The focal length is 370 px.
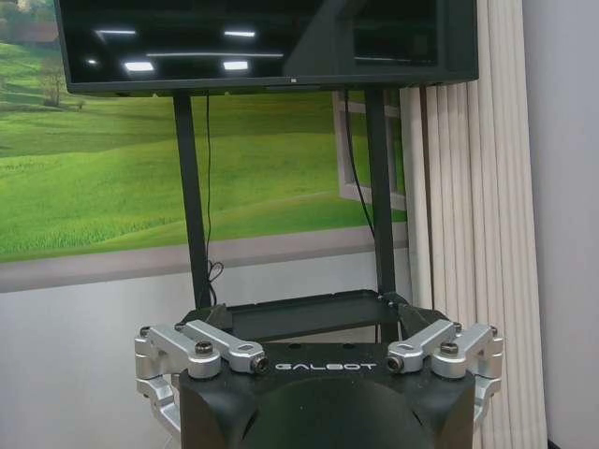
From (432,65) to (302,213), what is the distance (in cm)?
52.5

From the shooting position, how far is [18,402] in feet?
3.45

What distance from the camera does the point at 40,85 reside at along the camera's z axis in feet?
3.21

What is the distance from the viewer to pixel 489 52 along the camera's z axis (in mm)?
994

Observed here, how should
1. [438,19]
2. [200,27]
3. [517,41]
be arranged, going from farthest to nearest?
[517,41] → [438,19] → [200,27]

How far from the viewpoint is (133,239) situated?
105.0cm

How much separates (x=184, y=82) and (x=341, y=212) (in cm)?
57.4

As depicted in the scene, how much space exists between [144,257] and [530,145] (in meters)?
1.17

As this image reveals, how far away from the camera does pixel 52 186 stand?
39.60 inches

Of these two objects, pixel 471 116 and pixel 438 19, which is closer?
pixel 438 19

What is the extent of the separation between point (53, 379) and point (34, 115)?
2.463 ft

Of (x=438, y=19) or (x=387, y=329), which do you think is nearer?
(x=438, y=19)

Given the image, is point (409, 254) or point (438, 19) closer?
point (438, 19)

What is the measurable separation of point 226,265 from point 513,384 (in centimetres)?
93.5

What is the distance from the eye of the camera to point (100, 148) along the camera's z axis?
1.01 m

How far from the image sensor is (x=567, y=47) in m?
0.93

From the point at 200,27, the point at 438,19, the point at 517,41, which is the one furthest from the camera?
the point at 517,41

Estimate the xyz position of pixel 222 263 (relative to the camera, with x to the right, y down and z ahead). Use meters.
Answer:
(-0.219, 0.103, 1.095)

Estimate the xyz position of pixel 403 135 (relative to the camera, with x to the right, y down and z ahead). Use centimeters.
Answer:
(31.3, -27.2, 105.6)

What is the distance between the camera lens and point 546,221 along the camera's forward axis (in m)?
1.05

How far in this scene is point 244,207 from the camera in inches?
42.71

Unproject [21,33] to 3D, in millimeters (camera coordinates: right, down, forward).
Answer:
(-726, -520, 961)

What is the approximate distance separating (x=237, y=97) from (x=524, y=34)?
2.736 feet
